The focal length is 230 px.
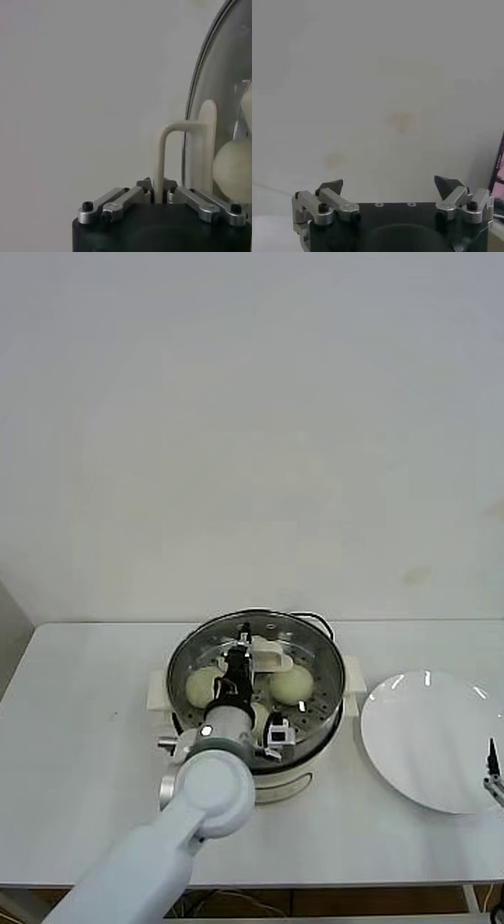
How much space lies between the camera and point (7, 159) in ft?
1.607

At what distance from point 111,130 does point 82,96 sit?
96 mm

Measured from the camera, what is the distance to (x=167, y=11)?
1.649ft

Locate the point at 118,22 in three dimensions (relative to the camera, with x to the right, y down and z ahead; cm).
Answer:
(-1.6, -22.9, 50.0)

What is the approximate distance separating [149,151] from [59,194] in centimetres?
21.1

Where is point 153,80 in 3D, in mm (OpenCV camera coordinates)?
(61, -101, 498)

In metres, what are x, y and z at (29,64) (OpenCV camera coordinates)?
(-0.201, -0.129, 0.493)

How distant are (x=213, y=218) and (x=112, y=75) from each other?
0.402 metres

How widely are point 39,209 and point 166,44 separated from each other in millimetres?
448

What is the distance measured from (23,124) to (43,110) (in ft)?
0.165

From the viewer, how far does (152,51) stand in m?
0.500

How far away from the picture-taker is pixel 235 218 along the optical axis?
0.467 feet

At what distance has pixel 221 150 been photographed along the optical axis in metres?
0.269

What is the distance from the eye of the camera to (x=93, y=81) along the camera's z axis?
19.54 inches

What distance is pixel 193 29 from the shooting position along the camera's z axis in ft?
1.646

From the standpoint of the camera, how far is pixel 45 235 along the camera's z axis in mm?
486

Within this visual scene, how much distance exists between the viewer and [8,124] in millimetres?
491

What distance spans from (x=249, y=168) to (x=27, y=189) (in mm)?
433
